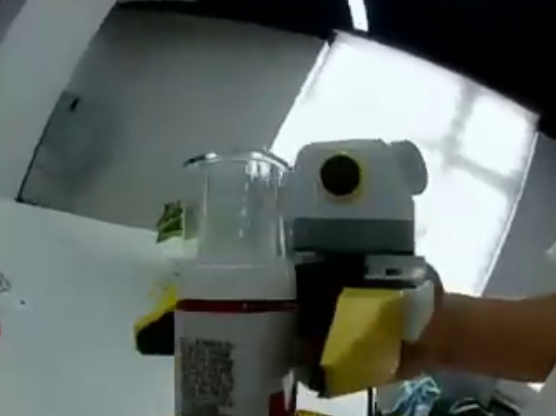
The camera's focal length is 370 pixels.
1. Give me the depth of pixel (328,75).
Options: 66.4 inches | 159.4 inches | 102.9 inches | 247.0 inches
102.9 inches
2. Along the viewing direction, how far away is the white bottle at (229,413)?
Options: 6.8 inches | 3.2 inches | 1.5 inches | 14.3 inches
3.2 inches
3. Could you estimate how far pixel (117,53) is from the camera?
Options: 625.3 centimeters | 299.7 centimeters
299.7 centimeters
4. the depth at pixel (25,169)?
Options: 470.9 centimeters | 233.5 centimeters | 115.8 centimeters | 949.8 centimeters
233.5 centimeters
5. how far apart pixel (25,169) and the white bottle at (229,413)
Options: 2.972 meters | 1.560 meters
2.972 meters
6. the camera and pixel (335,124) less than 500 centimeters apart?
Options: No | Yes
Yes
